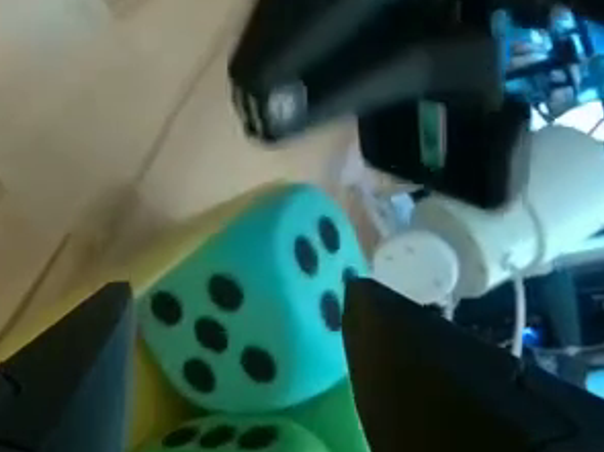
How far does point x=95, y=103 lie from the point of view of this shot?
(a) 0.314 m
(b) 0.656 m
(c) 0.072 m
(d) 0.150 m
(a)
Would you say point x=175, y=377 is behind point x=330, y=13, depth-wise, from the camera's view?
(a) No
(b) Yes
(b)
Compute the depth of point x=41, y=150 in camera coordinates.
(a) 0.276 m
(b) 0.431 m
(a)
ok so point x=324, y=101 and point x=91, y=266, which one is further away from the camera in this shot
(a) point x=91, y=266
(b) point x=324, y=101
(a)
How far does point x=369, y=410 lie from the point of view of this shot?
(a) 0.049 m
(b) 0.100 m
(b)
